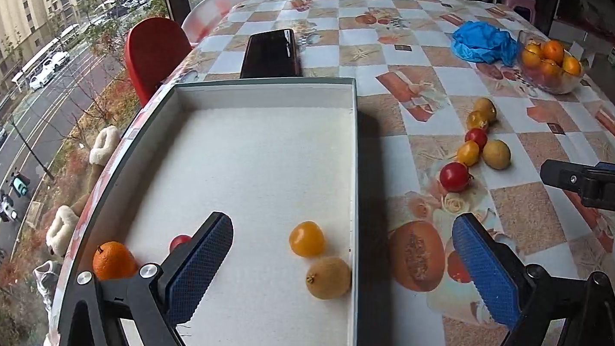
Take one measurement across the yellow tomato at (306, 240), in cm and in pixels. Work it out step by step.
Physical size ≈ 2.3 cm
Opposite edges: (289, 246), (324, 234)
Size in pixels = √((324 − 289)² + (246 − 234)²) = 37 px
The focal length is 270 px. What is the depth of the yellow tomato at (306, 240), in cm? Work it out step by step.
Depth = focal length × physical size ÷ size in pixels = 270 × 2.3 ÷ 37 = 16.8 cm
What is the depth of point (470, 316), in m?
0.13
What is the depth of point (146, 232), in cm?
16.7
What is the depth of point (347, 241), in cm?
17.3
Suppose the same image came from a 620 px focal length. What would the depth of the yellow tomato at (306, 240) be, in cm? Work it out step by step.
Depth = focal length × physical size ÷ size in pixels = 620 × 2.3 ÷ 37 = 38.5 cm
